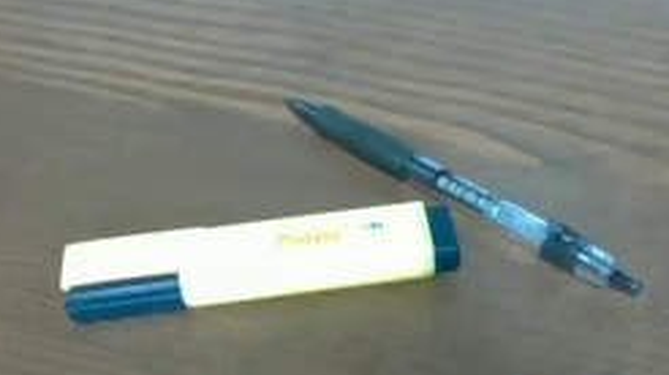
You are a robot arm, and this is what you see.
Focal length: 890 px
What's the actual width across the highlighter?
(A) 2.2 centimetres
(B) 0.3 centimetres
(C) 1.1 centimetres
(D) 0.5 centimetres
A
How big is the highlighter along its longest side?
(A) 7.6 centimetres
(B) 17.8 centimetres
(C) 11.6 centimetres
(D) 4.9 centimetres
C
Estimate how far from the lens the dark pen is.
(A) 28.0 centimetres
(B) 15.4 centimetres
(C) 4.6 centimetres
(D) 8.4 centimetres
A
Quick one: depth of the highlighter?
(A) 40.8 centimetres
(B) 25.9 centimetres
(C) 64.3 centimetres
B
